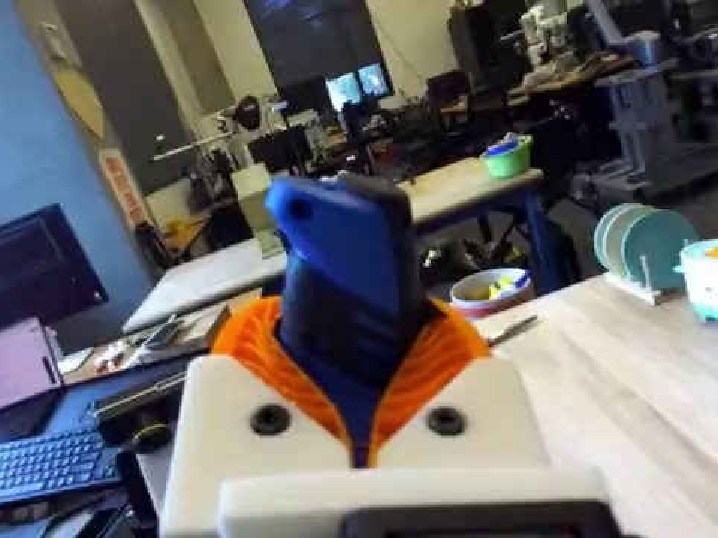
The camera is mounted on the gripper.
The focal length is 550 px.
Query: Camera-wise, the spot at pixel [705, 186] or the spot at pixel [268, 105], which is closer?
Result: The spot at pixel [705, 186].
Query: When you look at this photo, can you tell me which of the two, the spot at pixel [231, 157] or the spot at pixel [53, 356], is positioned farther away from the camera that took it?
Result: The spot at pixel [231, 157].
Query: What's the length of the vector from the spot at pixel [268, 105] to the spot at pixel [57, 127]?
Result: 2.67 meters.
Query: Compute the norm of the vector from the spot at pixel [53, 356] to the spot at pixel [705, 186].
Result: 3.22 meters.
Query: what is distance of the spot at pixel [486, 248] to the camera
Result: 2.62 meters.
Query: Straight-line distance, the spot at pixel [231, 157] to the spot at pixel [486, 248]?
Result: 2.63 meters.
